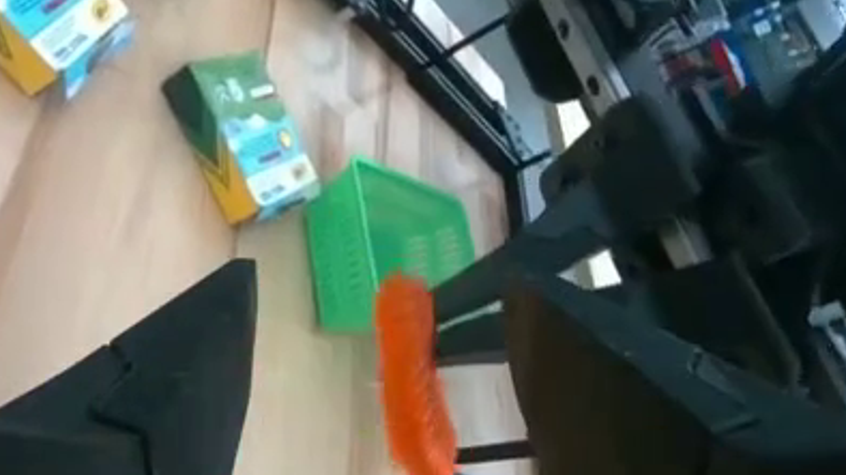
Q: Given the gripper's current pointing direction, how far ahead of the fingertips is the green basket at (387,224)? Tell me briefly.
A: Close to 401 mm.
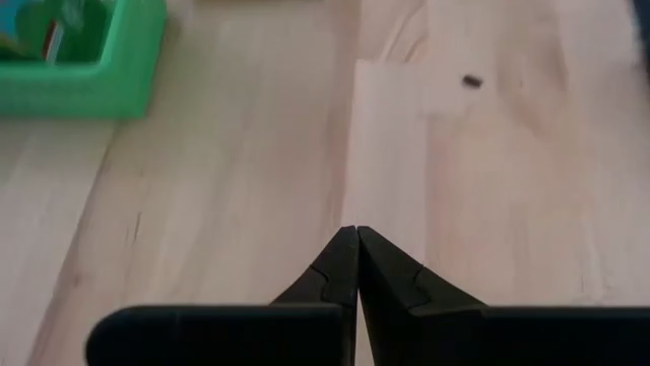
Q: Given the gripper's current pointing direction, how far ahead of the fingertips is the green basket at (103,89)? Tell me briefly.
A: Close to 63 mm.
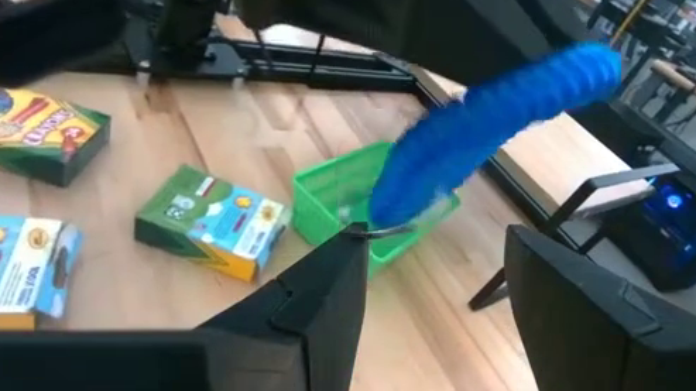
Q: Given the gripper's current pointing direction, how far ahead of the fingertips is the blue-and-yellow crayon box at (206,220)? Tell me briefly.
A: Close to 228 mm.
